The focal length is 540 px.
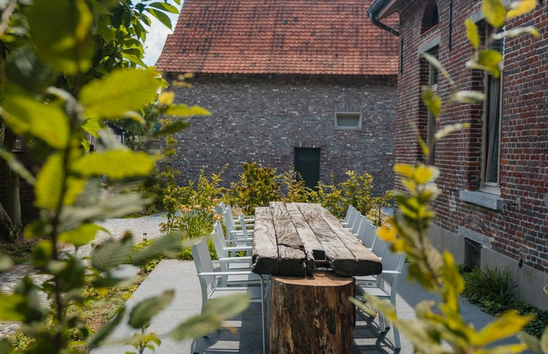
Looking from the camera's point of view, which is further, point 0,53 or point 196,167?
point 196,167

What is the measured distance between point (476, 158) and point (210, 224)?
4.81m

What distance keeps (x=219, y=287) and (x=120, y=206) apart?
15.1 feet

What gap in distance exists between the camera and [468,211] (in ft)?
25.4

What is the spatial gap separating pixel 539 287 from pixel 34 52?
6134 millimetres

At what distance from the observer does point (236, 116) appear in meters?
18.7

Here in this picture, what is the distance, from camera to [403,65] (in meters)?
10.9

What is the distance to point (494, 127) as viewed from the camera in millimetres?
7406

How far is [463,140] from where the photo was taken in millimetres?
7883

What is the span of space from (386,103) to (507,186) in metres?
12.5

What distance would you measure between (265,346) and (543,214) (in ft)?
10.8

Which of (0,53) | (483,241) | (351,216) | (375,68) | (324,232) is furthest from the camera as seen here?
(375,68)

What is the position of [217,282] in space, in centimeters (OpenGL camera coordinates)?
(-60, -111, -568)

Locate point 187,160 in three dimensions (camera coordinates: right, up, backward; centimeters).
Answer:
(-299, 58, -1873)

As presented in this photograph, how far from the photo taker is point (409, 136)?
33.8 feet

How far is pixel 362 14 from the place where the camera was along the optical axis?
20656 millimetres

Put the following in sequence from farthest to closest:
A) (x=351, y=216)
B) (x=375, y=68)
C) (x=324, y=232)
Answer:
(x=375, y=68), (x=351, y=216), (x=324, y=232)

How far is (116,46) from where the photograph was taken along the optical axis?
3.02 meters

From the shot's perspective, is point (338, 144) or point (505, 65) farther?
point (338, 144)

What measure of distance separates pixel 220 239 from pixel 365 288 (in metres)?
1.74

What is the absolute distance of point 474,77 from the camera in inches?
299

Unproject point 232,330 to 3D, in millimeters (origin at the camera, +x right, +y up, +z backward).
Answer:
(-76, -278, -977)
